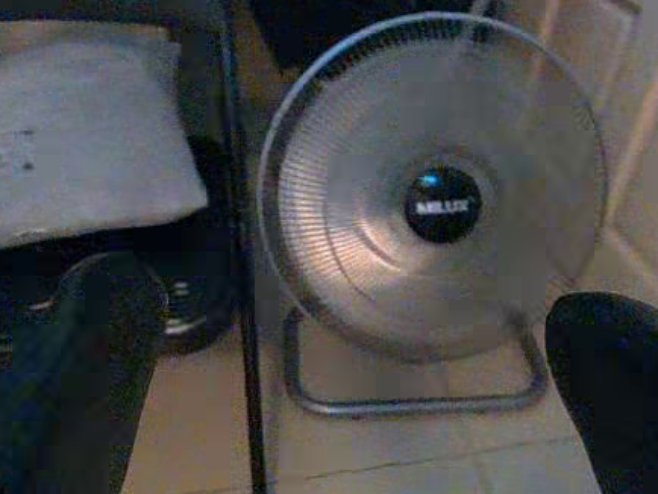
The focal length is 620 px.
Which is nearer to us in this shot, pixel x=655, y=490 or pixel x=310, y=303?
pixel x=655, y=490
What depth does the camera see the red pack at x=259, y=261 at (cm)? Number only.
Can't see any red pack
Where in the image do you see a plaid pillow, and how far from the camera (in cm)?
Not in view
Is pixel x=652, y=322 further away from the camera than the fan at x=431, y=182? (Y/N)
N
